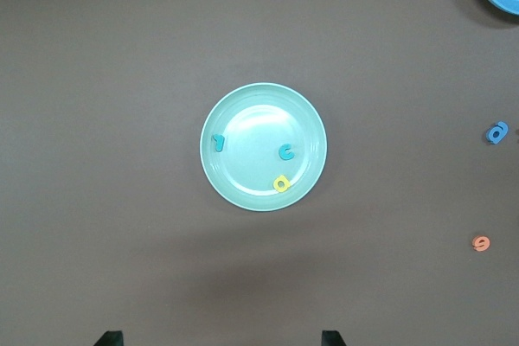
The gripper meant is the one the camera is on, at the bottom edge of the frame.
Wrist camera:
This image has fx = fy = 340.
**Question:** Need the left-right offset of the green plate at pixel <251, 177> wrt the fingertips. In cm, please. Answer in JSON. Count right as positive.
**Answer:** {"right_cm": 2.0}

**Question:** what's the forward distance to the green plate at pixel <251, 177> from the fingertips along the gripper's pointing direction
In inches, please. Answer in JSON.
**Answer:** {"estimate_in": 15.5}

